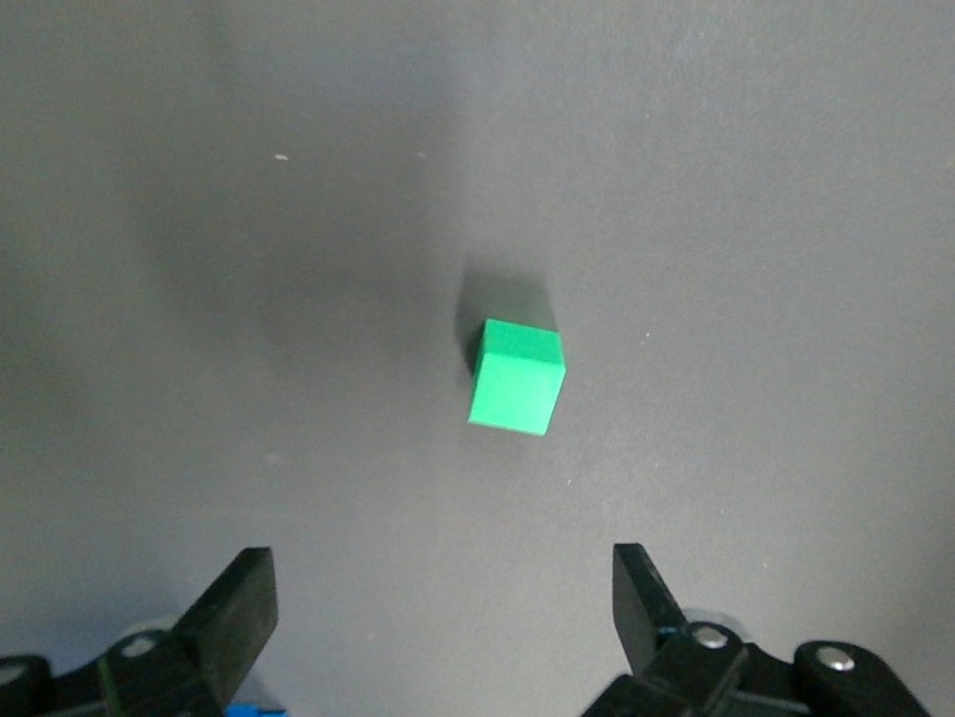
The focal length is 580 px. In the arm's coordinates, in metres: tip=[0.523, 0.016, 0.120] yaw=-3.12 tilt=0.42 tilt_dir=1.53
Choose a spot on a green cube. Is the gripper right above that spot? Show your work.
Green cube: pixel (518, 377)
Going straight down, the gripper lands at: (466, 359)
Offset right in the image: about 0.024 m
Offset up in the image: about 0.009 m (as if seen from straight overhead; perspective puts the point's pixel below the landing spot)
Image right, in the arm's axes = (cos(yaw), sin(yaw)) = (cos(-3.12), sin(-3.12)) = (-1.000, -0.022)
Image up, in the arm's axes = (-sin(yaw), cos(yaw)) = (0.022, -1.000)
Move = offset right * image right + offset up * image up = 0.024 * (-1.000, -0.022) + 0.009 * (0.022, -1.000) = (-0.024, -0.010) m
Goal = tip + move = (0.523, 0.016) + (-0.024, -0.010) = (0.499, 0.006) m
Length of the move = sqrt((-0.024)^2 + (-0.010)^2) = 0.026 m
Lined up (within 0.02 m)? 0.026 >= 0.02, so no
